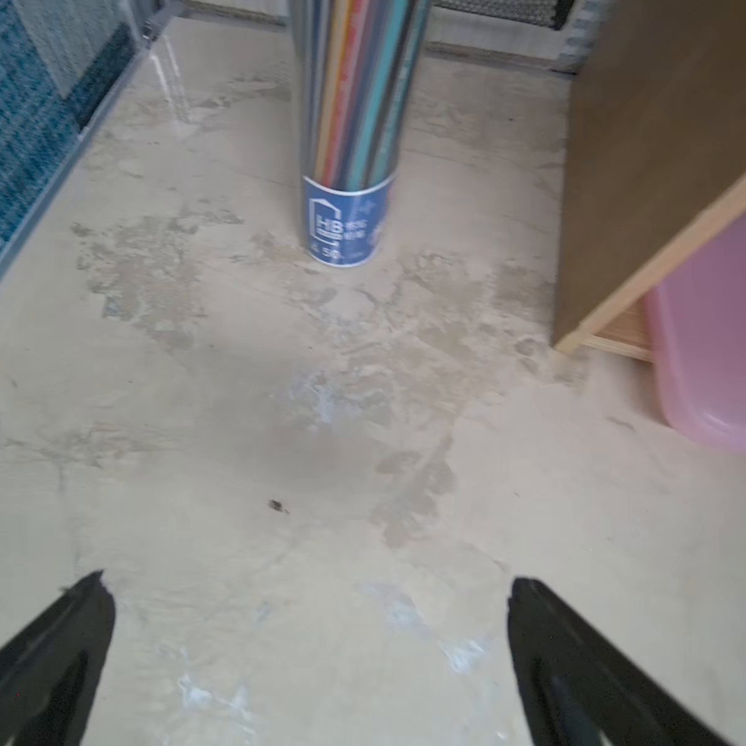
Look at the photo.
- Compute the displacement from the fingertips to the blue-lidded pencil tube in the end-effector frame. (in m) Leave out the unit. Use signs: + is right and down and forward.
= 0.018, -0.123, 0.152
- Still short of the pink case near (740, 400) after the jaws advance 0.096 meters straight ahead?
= yes
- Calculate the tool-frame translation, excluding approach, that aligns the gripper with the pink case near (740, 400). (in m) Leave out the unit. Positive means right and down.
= 0.230, 0.030
